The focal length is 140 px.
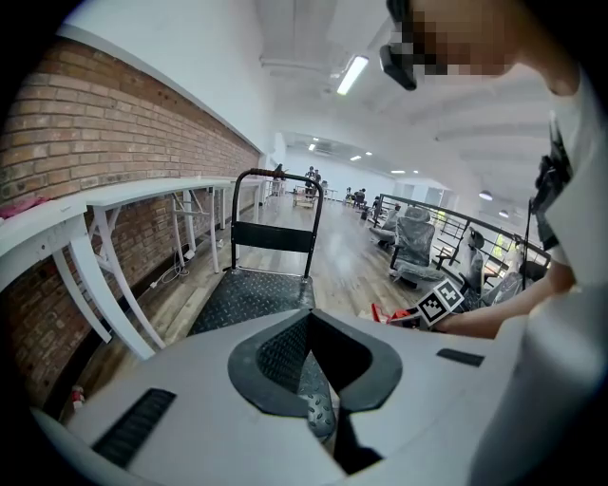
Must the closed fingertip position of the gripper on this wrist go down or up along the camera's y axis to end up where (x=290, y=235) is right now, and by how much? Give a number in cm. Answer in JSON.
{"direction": "up", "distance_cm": 8.5}

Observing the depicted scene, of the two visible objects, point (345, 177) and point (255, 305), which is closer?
point (255, 305)

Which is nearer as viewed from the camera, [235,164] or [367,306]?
[367,306]

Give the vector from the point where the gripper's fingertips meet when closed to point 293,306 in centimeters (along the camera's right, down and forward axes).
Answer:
(-8.1, 30.5, 63.9)

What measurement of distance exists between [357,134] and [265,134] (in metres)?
2.389

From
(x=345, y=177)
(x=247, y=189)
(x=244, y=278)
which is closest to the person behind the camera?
(x=244, y=278)

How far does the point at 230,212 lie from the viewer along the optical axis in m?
2.275

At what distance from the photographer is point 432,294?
0.799 feet

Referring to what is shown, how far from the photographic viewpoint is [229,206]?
2180 mm

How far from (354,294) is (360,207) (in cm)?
437.7

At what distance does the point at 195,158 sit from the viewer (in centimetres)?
108.7

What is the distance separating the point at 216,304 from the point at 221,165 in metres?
1.813

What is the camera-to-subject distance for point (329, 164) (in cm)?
487.4

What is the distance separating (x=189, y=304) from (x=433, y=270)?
7.001ft

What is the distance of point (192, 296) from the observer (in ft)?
2.645

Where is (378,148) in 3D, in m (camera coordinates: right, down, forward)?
(2.014, -2.598, 3.356)

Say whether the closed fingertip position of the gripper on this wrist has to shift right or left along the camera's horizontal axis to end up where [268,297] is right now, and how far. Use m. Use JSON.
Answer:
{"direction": "left", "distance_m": 0.224}

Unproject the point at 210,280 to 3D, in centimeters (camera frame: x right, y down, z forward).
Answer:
(-76.1, 31.3, 99.5)

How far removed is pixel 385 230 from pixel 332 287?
1.704 m

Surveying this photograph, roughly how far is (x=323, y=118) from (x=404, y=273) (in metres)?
3.997

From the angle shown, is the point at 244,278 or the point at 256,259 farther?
the point at 256,259

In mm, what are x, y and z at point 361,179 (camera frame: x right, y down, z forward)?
(2029, -2270, 4872)

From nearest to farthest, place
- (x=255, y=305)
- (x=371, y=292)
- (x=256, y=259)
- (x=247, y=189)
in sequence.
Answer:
(x=255, y=305)
(x=371, y=292)
(x=256, y=259)
(x=247, y=189)

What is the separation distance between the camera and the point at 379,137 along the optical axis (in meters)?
3.225

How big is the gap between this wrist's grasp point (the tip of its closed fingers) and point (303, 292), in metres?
0.800

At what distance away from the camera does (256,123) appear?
208.3 cm

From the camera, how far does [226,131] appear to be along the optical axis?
149.2cm
